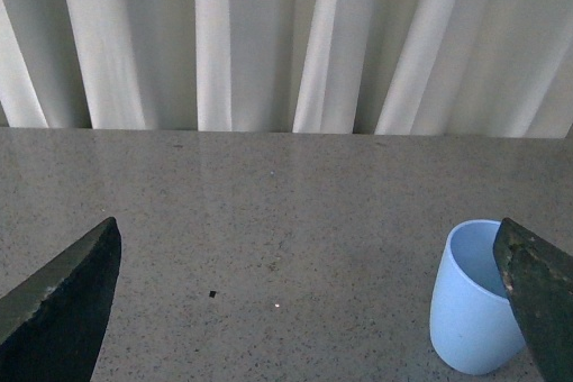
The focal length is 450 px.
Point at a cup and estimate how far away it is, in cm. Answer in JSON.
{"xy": [475, 333], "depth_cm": 30.7}
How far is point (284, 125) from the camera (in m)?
0.661
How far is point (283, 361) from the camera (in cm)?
34.9
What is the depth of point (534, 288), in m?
0.085
